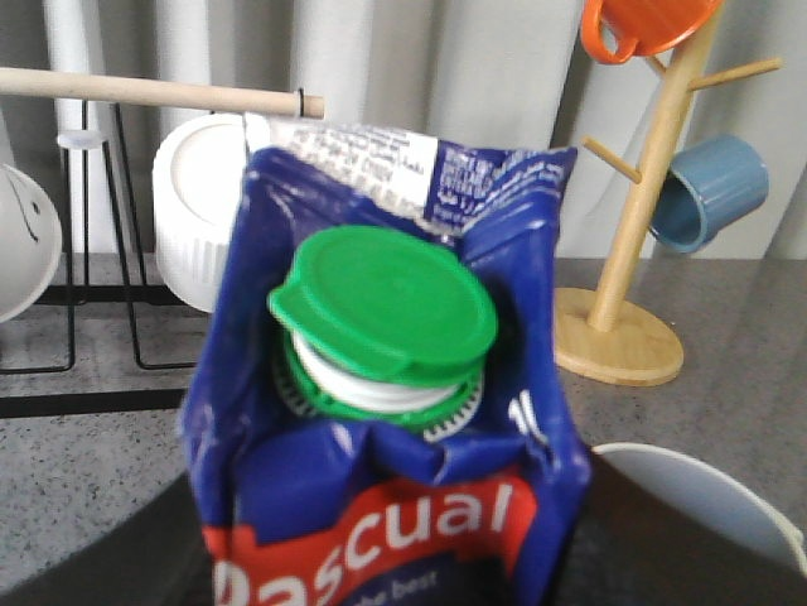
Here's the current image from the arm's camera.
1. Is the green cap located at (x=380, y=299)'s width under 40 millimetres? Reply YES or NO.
YES.
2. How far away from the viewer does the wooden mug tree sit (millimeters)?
491 millimetres.
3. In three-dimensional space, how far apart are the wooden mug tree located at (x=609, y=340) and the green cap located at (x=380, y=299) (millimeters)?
446 millimetres.
